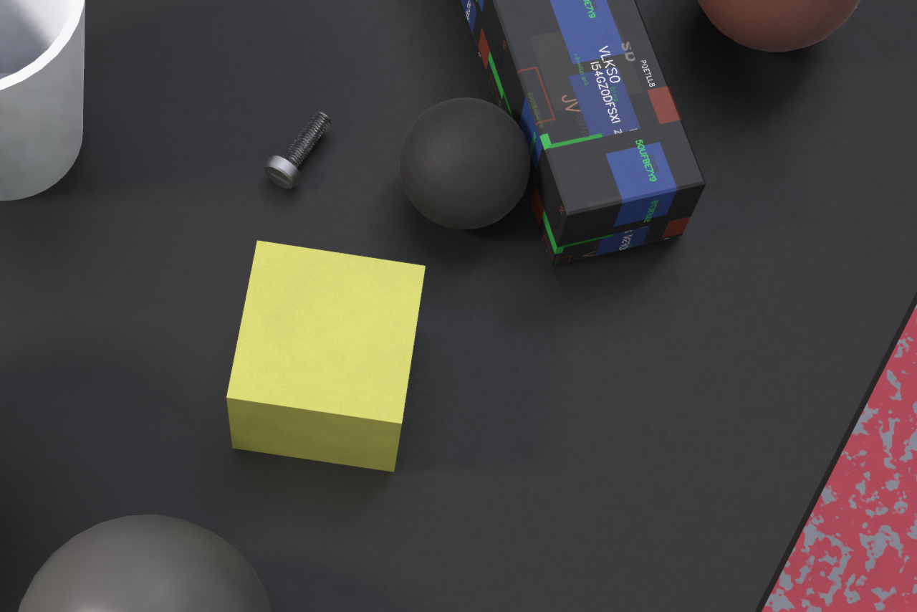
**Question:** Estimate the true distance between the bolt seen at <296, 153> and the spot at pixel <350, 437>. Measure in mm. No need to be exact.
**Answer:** 101mm.

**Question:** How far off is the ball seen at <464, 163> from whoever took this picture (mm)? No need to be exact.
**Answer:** 495mm.

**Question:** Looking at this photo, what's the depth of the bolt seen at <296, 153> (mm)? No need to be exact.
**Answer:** 524mm.

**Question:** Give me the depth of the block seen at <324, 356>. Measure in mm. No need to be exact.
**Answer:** 462mm.

